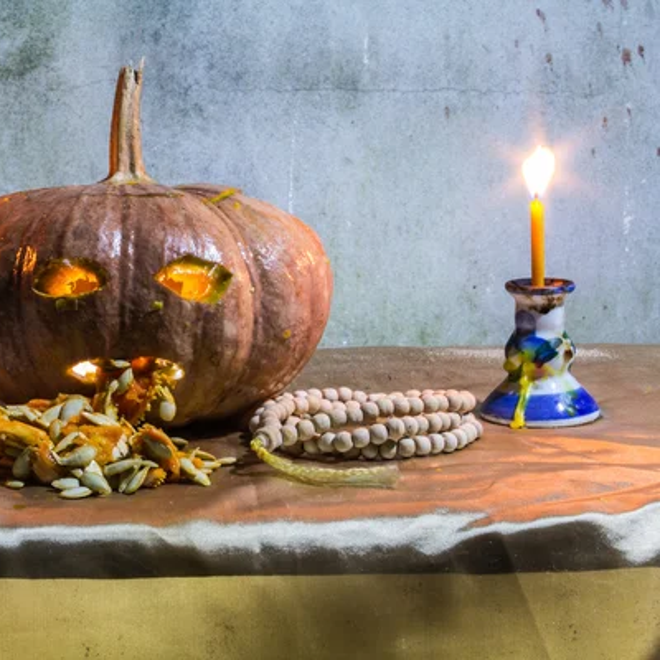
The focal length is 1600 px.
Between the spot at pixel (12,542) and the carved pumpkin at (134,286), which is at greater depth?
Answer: The carved pumpkin at (134,286)
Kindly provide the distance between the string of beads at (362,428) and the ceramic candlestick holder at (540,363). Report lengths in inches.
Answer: 5.7 inches
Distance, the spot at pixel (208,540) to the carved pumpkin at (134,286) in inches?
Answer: 7.3 inches
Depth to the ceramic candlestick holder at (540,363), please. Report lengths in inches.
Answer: 39.1 inches
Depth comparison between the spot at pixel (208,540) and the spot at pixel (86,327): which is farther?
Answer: The spot at pixel (86,327)
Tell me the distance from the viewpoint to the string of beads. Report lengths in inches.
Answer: 36.3 inches
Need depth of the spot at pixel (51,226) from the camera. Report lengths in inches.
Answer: 36.8 inches
